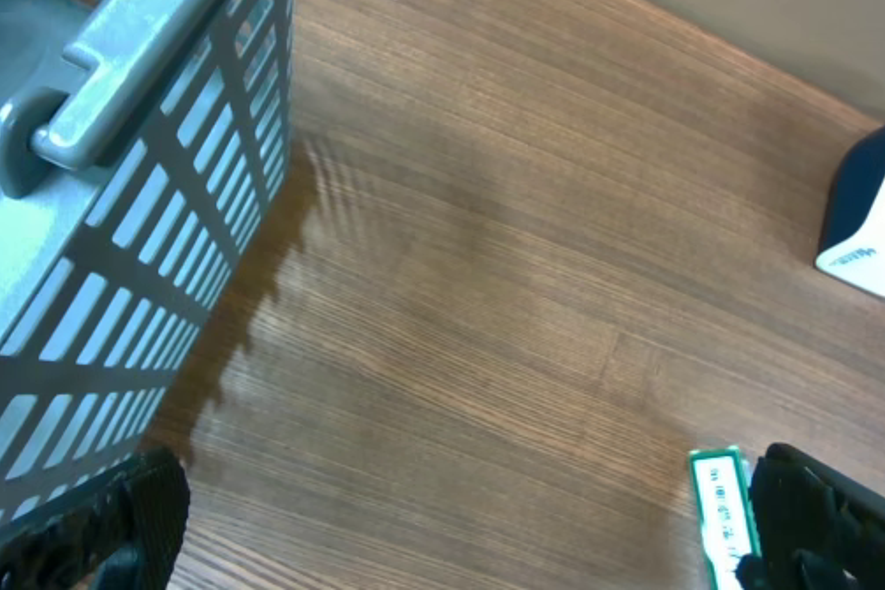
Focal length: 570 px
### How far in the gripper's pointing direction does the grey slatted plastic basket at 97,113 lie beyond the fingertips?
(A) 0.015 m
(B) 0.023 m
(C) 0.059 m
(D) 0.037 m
D

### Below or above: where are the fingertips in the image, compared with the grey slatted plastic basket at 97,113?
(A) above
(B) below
B

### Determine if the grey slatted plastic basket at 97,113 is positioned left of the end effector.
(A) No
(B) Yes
B

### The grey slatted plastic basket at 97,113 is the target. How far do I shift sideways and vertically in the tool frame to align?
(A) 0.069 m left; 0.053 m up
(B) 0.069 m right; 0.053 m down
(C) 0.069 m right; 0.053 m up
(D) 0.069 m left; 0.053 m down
A

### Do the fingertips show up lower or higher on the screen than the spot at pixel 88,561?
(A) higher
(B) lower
A

